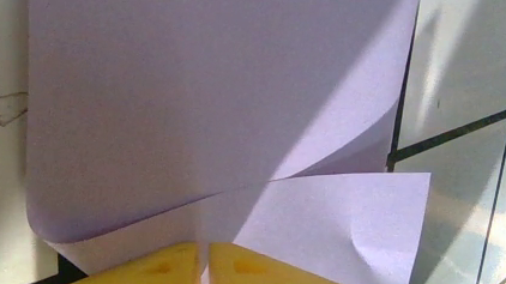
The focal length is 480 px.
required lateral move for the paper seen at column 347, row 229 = right
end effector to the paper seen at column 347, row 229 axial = 2.3 cm
